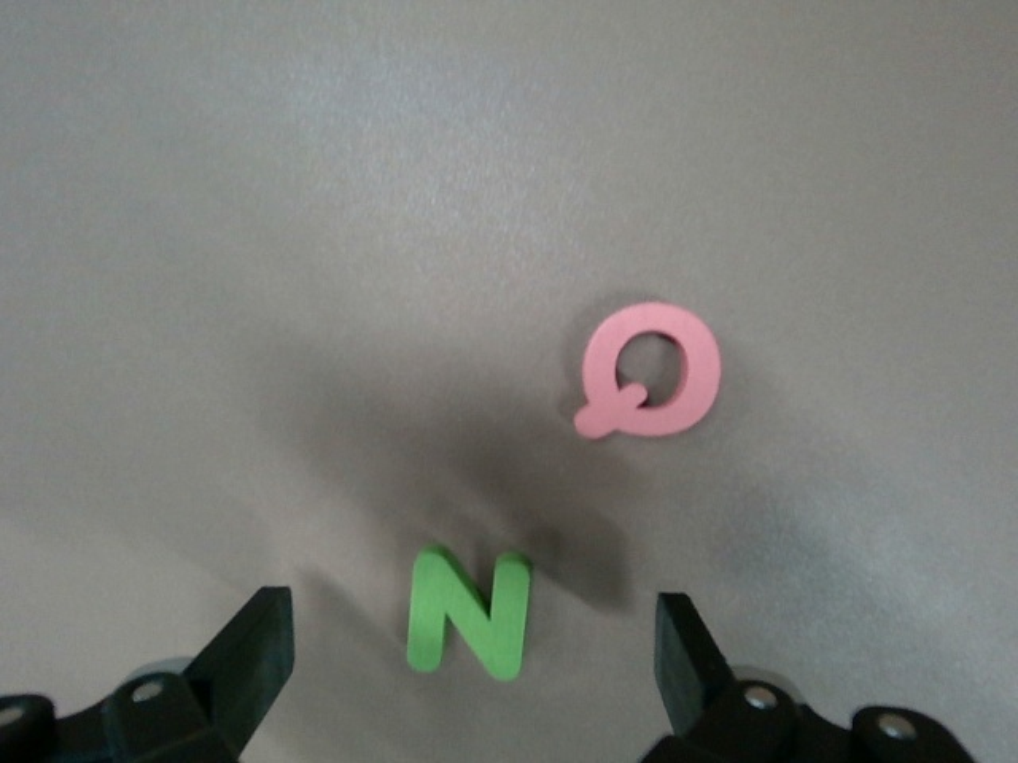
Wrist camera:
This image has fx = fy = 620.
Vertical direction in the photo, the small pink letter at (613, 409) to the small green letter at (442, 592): down.
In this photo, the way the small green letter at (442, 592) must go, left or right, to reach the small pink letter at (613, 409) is right.
